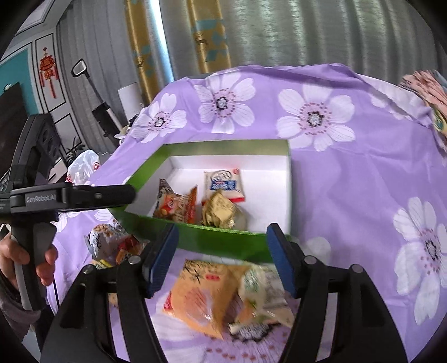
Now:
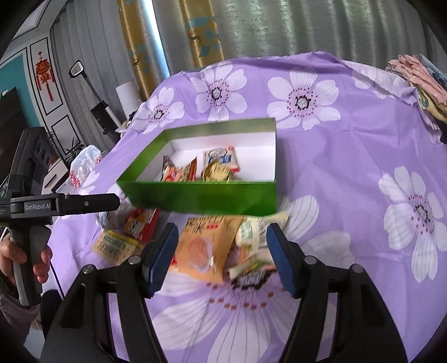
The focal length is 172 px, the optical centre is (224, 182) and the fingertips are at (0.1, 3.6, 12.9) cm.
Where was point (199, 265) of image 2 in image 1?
[196, 318]
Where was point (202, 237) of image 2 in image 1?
[201, 288]
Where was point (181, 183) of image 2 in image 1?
[177, 223]
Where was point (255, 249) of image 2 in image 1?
[260, 307]
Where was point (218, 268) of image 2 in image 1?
[218, 322]
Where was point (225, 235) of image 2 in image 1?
[227, 287]
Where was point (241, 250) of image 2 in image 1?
[244, 305]
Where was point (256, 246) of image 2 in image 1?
[261, 304]
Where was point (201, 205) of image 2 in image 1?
[200, 244]
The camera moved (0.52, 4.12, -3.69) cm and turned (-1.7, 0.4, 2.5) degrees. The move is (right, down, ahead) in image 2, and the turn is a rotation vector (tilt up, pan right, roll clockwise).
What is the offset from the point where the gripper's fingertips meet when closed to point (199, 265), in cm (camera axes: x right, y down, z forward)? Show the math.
Match in image 1: (196, 318)
Lens distortion: too large to triangulate
Depth ~ 16.9 cm
Right of the camera ~ -2.7 cm
Down from the camera ~ 9.0 cm
From the fingertips = (right, down, depth) - fingertips = (-2.7, 9.0, 16.9) - (0.1, 3.6, 12.9) = (-2.8, 5.4, 4.0) cm
Between the fingers? no
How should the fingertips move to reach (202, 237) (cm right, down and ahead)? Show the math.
Match in image 1: (201, 288)
Lens distortion: too large to triangulate
Depth ~ 19.1 cm
Right of the camera ~ -2.6 cm
Down from the camera ~ 6.3 cm
From the fingertips = (right, down, depth) - fingertips = (-2.6, 6.3, 19.1) - (0.1, 3.6, 12.9) = (-2.7, 2.7, 6.2) cm
Between the fingers? no
